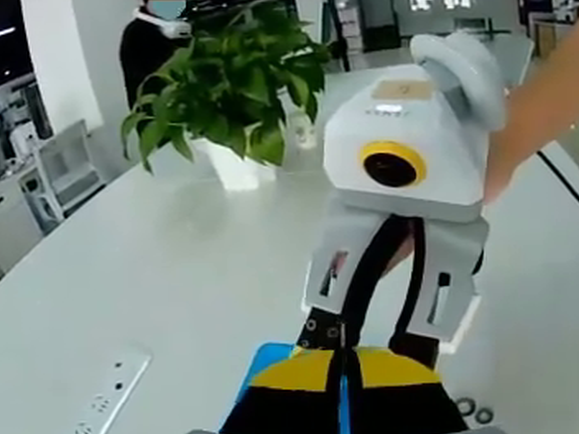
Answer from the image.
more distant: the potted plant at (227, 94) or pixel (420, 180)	The potted plant at (227, 94)
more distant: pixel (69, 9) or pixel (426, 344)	Pixel (69, 9)
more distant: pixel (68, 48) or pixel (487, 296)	Pixel (68, 48)
